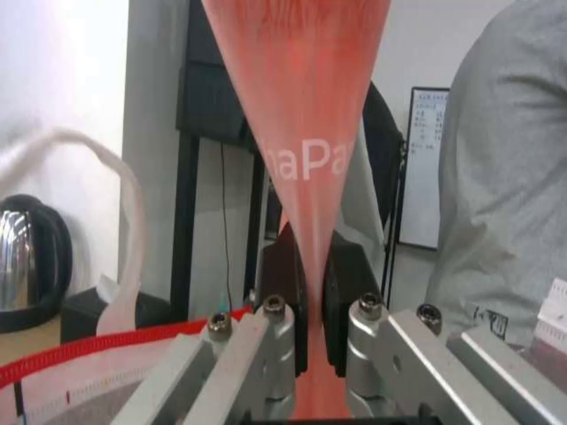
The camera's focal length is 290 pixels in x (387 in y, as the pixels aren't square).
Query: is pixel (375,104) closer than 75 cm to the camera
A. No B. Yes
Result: A. No
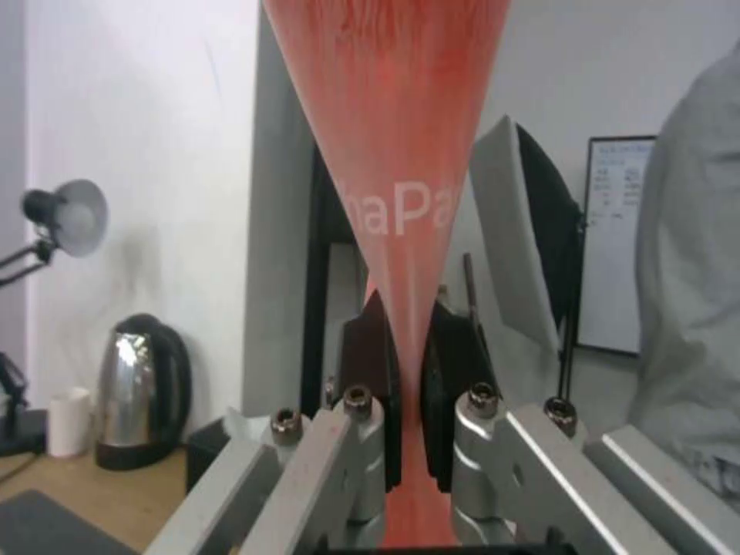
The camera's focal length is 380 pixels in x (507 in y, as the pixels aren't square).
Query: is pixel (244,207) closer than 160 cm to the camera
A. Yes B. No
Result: A. Yes
